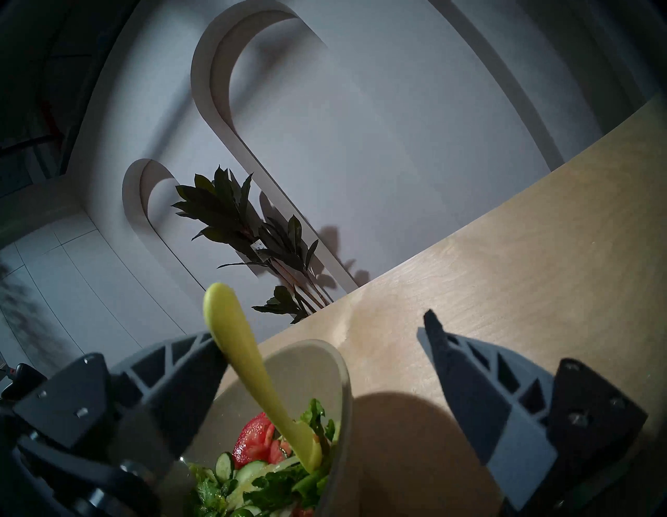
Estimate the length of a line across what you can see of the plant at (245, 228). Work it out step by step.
Actual size ≈ 90.6 cm
Opposite edges: (197, 174), (298, 288)
Apparent size = √((298 - 197)² + (288 - 174)²) = 152 px
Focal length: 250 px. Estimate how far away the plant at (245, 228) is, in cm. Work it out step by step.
Depth = focal length · actual size / apparent size = 250 · 90.6 / 152 = 149.0 cm
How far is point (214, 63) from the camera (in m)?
1.460
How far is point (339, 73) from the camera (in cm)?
130.7
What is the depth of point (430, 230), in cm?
150.4
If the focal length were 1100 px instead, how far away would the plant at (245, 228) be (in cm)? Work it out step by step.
Depth = focal length · actual size / apparent size = 1100 · 90.6 / 152 = 655.7 cm
